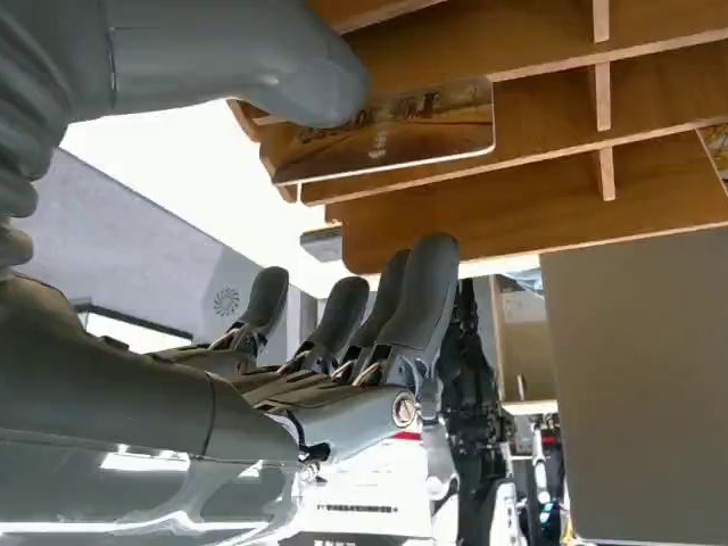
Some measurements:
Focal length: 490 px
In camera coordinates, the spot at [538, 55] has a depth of 127mm.
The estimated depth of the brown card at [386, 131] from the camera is 125mm.
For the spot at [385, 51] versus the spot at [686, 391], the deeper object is the spot at [686, 391].
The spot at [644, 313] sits 280mm from the camera.
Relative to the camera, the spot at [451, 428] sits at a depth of 1886mm.
